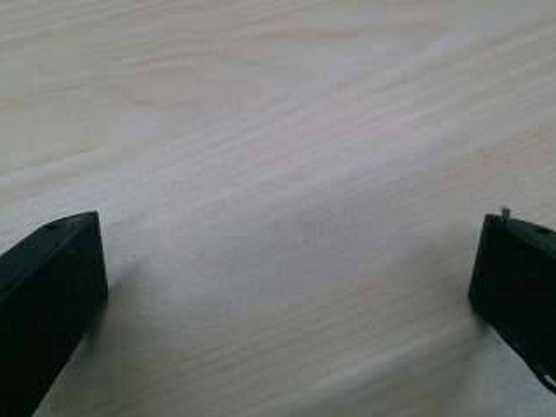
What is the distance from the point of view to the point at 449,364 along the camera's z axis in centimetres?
9.3

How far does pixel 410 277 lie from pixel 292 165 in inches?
1.80

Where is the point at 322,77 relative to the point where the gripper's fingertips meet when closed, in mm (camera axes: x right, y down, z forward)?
(13, -53, 18)

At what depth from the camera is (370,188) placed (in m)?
0.113

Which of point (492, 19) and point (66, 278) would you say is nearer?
point (66, 278)

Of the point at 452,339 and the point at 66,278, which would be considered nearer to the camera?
the point at 66,278

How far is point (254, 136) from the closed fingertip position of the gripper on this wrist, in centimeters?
3.3

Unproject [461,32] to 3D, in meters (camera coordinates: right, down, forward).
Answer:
(0.068, -0.066, 0.145)

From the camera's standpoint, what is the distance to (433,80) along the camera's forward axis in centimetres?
13.3

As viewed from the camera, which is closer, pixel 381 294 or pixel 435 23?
pixel 381 294

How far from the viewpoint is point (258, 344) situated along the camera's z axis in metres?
0.092

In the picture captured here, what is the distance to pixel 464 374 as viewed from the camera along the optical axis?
0.092 metres

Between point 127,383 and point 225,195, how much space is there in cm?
5.5

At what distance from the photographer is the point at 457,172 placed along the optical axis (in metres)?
0.117

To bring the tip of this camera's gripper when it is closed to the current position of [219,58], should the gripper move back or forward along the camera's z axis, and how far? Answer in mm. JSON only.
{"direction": "forward", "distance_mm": 21}

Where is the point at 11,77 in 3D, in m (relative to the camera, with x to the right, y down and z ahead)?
(-0.095, -0.047, 0.128)

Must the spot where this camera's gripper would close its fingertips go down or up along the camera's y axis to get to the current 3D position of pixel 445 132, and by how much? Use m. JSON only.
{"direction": "up", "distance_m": 0.032}

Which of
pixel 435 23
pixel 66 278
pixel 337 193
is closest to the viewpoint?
pixel 66 278

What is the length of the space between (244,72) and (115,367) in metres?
0.101

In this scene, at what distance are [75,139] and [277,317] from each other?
0.277ft

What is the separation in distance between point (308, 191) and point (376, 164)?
0.023 m

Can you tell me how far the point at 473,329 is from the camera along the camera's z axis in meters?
0.097

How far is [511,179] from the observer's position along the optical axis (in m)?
0.117

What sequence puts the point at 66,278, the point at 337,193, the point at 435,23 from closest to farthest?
the point at 66,278, the point at 337,193, the point at 435,23

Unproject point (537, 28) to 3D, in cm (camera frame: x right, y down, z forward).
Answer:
(9.7, -6.8, 14.7)

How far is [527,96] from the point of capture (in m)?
0.132

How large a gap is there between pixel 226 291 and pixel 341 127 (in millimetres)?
63
